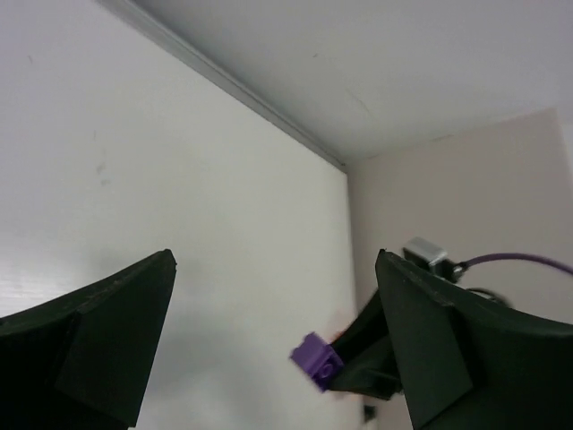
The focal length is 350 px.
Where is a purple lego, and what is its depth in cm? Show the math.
Position in the image: (315, 356)
Endpoints: (306, 372), (331, 348)
Span in pixels = √((331 − 306)² + (372 − 348)²) = 35 px
Physical span ≈ 3.1 cm
Distance from the camera = focal length × physical span / span in pixels = 350 × 3.1 / 35 = 31.0 cm
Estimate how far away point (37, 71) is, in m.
0.369
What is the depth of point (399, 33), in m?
0.621
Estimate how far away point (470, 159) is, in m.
0.955
